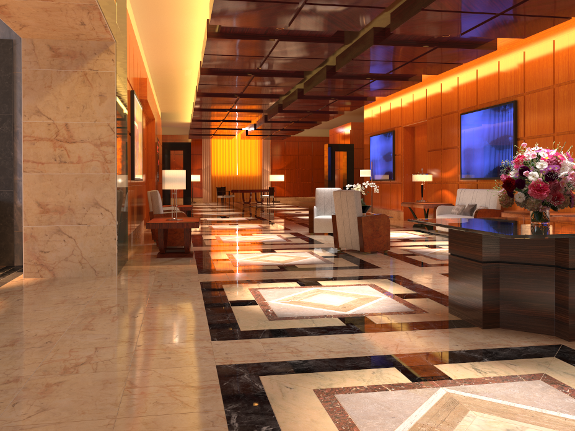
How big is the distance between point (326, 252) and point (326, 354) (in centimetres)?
499

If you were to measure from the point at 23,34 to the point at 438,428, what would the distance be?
5768 mm

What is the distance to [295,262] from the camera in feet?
24.4

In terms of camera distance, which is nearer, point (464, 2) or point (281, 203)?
point (464, 2)

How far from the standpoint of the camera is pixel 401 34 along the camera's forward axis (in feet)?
27.7

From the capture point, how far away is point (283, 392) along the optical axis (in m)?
2.88

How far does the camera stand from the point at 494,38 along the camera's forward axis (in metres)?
8.72

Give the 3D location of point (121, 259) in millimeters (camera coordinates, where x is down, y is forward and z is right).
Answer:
(549, 6828, -2070)

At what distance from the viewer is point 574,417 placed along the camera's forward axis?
2.60 metres

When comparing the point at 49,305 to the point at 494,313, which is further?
the point at 49,305

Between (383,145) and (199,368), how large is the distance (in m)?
14.1

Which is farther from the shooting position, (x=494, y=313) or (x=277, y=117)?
(x=277, y=117)

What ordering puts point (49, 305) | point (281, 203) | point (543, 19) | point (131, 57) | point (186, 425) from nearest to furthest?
point (186, 425) → point (49, 305) → point (543, 19) → point (131, 57) → point (281, 203)

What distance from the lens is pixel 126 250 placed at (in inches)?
293

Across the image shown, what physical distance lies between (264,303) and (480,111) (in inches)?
318

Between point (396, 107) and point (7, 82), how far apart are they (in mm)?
11094

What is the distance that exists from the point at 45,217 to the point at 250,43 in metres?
4.16

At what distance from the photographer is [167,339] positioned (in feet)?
12.6

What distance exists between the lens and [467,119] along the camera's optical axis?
1176cm

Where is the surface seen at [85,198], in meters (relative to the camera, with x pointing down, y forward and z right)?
(-0.20, 6.32, -2.35)

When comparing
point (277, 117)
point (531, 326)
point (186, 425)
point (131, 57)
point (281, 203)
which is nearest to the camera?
point (186, 425)

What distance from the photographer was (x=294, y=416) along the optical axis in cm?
260

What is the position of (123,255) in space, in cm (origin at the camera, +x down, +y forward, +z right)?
(52, 712, -213)
